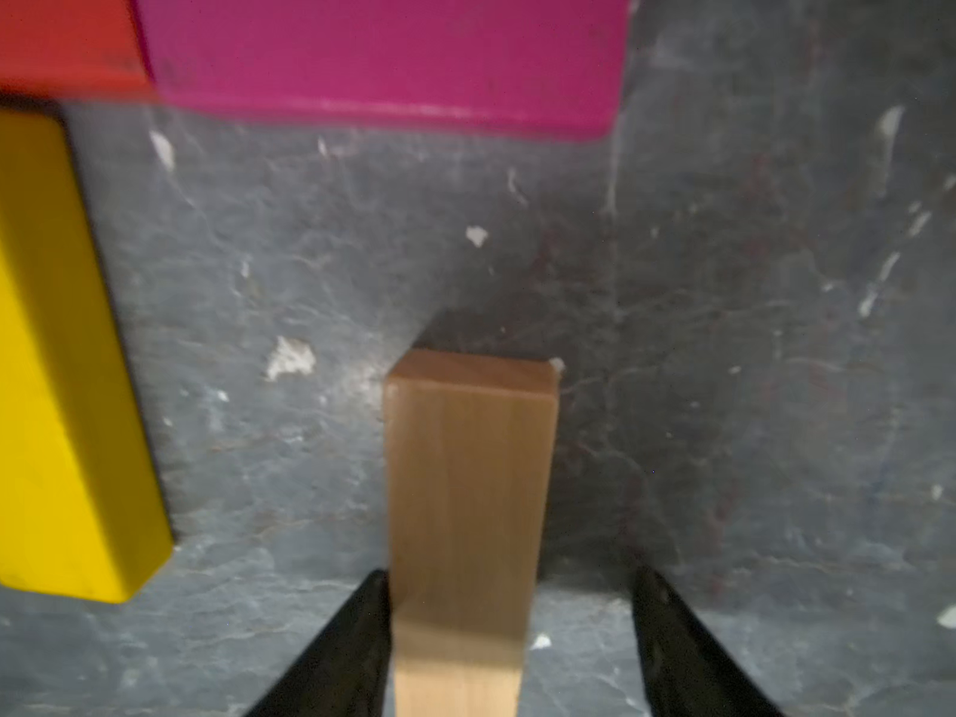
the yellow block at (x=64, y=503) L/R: left
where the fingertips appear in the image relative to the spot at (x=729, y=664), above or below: above
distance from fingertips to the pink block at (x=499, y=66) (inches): 4
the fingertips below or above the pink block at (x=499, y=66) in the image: below
